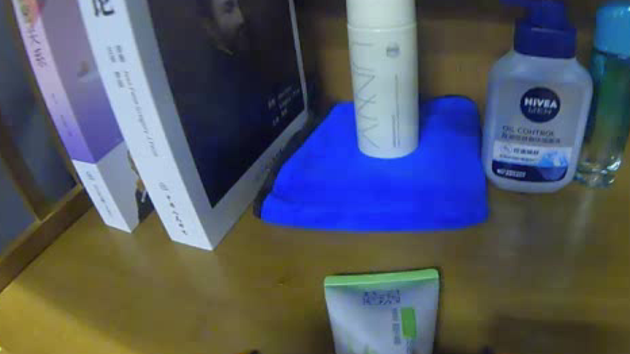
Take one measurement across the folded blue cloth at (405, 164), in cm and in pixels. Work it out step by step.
Real size: about 12.3 cm
Edge pixels: (285, 164), (481, 164)
Size in pixels = 481 - 285 = 196 px
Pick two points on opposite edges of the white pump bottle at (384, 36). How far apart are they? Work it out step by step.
Real size: about 4.1 cm
Edge pixels: (348, 38), (417, 35)
Size in pixels = sqrt((417 - 348)^2 + (38 - 35)^2) = 69 px
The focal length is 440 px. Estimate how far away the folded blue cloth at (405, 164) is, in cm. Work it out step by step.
Distance = focal length * real size / size in pixels = 440 * 12.3 / 196 = 27.6 cm
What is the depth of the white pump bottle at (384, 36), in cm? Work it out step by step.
Distance = focal length * real size / size in pixels = 440 * 4.1 / 69 = 26.1 cm
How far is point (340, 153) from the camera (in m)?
0.291
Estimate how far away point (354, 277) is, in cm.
22.0
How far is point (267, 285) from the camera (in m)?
0.226
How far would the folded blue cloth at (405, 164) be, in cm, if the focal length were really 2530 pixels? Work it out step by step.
Distance = focal length * real size / size in pixels = 2530 * 12.3 / 196 = 158.8 cm
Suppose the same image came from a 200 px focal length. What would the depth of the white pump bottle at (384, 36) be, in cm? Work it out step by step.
Distance = focal length * real size / size in pixels = 200 * 4.1 / 69 = 11.9 cm
